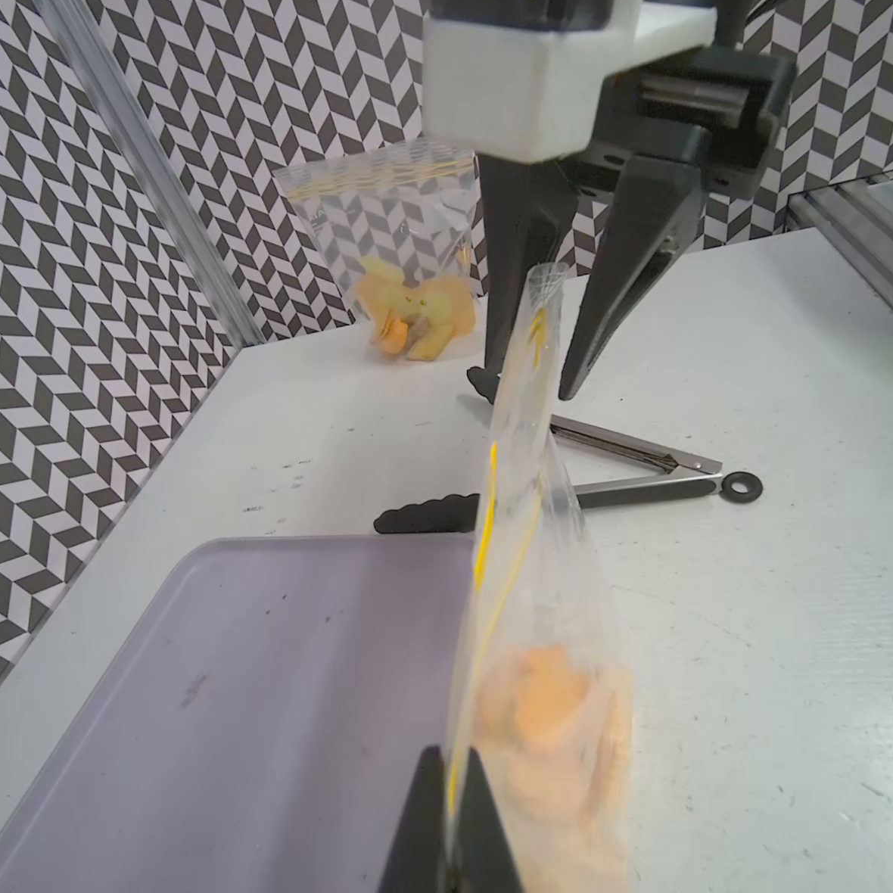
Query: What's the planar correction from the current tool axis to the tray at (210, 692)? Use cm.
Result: 13.9 to the left; 18.7 down
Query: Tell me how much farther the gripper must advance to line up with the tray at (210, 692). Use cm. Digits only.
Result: 17.2
